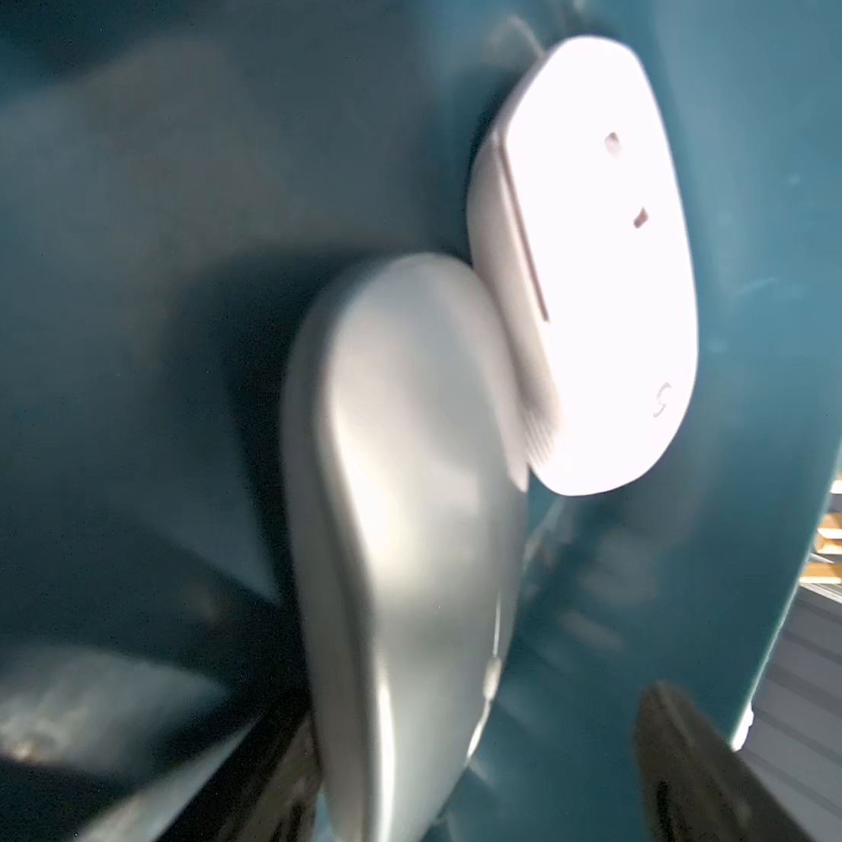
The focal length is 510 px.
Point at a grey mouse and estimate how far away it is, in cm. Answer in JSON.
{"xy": [401, 518], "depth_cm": 7.6}
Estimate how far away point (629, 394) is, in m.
0.112
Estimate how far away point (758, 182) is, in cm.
11.4
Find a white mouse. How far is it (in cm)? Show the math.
Location: (600, 280)
Endpoints: (541, 62), (629, 481)
Span in pixels = sqrt((629 - 541)^2 + (481 - 62)^2) = 428 px
Actual span: about 8.4 cm
Depth = focal length * actual span / span in pixels = 510 * 8.4 / 428 = 10.0 cm
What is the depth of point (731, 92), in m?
0.106
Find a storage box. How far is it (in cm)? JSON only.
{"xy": [59, 361], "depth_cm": 6.1}
